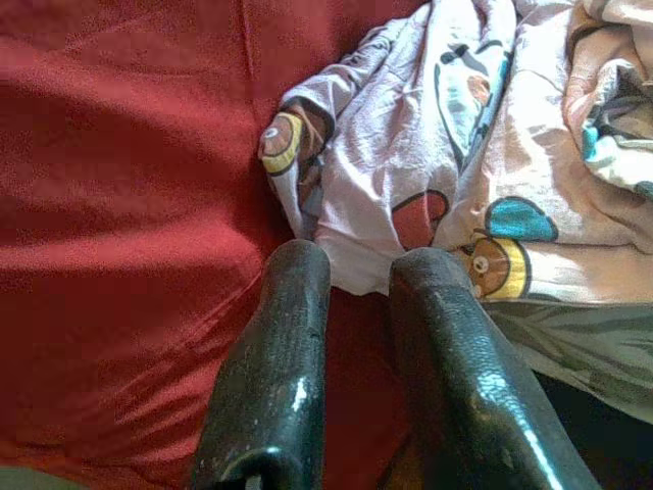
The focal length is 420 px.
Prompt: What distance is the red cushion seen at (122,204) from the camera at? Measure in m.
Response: The estimated depth of the red cushion seen at (122,204) from the camera is 0.232 metres.

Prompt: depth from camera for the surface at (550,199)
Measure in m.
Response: Along the camera's viewing axis, the surface at (550,199) is 0.299 metres out.

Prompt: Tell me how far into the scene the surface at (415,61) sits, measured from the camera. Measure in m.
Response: The surface at (415,61) lies at roughly 0.398 metres from the camera.

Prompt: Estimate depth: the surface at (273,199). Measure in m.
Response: Relative to the camera, the surface at (273,199) sits at a depth of 0.370 metres.

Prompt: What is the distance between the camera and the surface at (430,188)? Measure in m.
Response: From where the picture was taken, the surface at (430,188) is about 0.348 metres away.

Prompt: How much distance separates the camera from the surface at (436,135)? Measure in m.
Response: The camera is separated from the surface at (436,135) by 0.348 metres.

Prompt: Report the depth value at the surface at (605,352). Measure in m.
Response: The depth at the surface at (605,352) is 0.364 metres.

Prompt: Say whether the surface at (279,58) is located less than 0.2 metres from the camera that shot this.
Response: No

